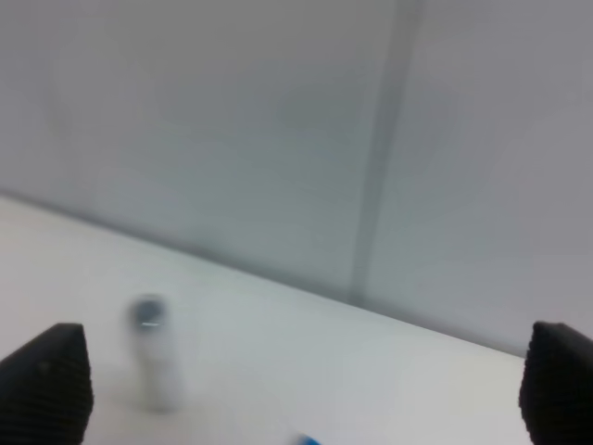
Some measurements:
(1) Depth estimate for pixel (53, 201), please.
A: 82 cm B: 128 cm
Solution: A: 82 cm
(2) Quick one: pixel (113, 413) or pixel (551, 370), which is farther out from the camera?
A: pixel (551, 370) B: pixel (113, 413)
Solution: B: pixel (113, 413)
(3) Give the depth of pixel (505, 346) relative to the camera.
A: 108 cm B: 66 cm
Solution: B: 66 cm
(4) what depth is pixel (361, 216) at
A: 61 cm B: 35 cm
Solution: A: 61 cm
